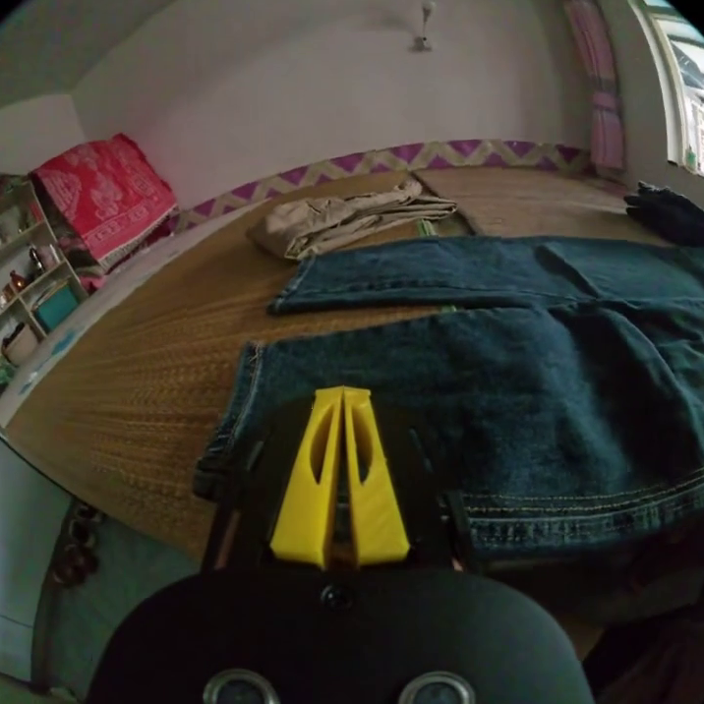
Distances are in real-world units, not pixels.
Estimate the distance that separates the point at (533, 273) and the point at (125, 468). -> around 55.3 centimetres
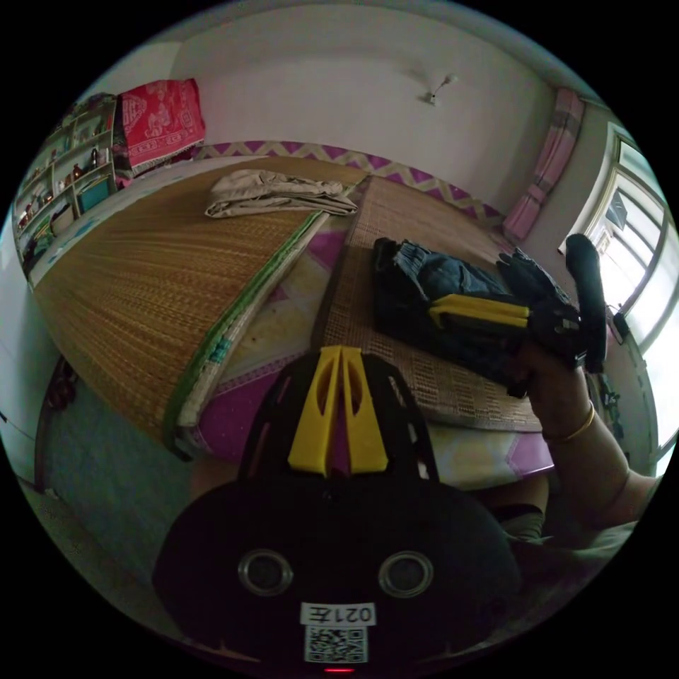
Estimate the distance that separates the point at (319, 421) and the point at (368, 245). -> around 47.7 centimetres
